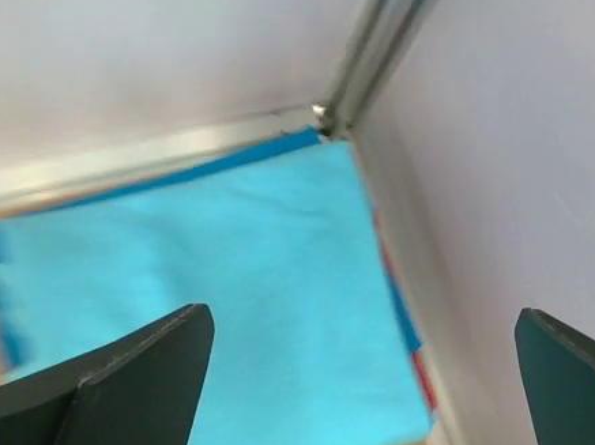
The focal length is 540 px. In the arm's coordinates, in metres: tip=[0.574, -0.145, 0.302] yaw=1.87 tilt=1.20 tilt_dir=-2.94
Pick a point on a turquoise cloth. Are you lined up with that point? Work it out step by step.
Turquoise cloth: pixel (268, 241)
Where the gripper would land, going straight down: (289, 375)
Gap right in the image ≈ -0.017 m
Gap up in the image ≈ 0.082 m
Image right, in the arm's axes = (cos(yaw), sin(yaw)) = (cos(1.87), sin(1.87)) = (-0.295, 0.956)
Image up, in the arm's axes = (-sin(yaw), cos(yaw)) = (-0.956, -0.295)
Move = gap right * image right + gap up * image up = -0.017 * (-0.295, 0.956) + 0.082 * (-0.956, -0.295) = (-0.073, -0.040) m
New position = tip + move = (0.574, -0.145) + (-0.073, -0.040) = (0.501, -0.185) m
Length of the move = sqrt((-0.073)^2 + (-0.040)^2) = 0.083 m
Lined up (within 0.02 m)? 0.083 >= 0.02, so no
